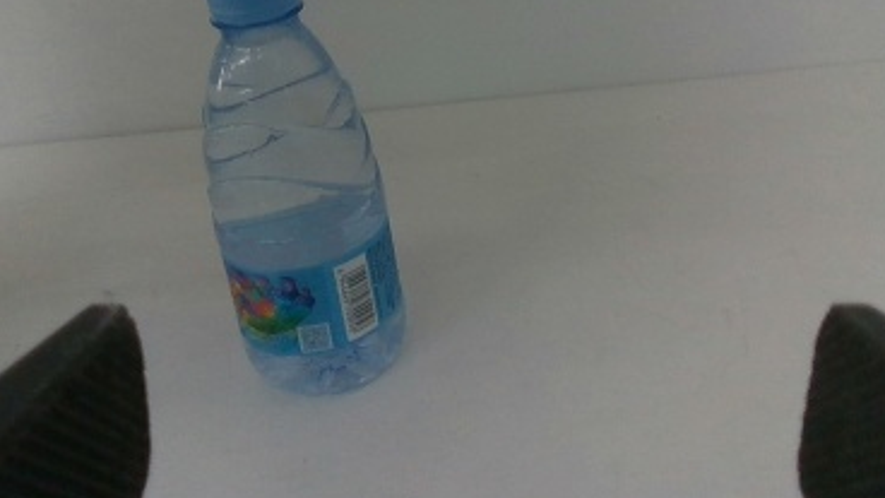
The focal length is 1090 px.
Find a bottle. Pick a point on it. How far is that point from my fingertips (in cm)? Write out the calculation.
Where the fingertips would meet: at (479, 384), depth ≈ 11.9 cm
Bottle: at (299, 196), depth ≈ 38.3 cm
Forward = object depth - fingertip depth = 38.3 - 11.9 = 26.4 cm
Right of the fingertips ≈ -4.9 cm
Down from the fingertips ≈ 0.4 cm
Straight-line distance = √(forward² + right² + down²) = √(26.4² + (-4.9)² + 0.4²) = 26.9 cm
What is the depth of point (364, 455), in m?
0.385
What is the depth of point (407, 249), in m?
0.504
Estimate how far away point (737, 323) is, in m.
0.427
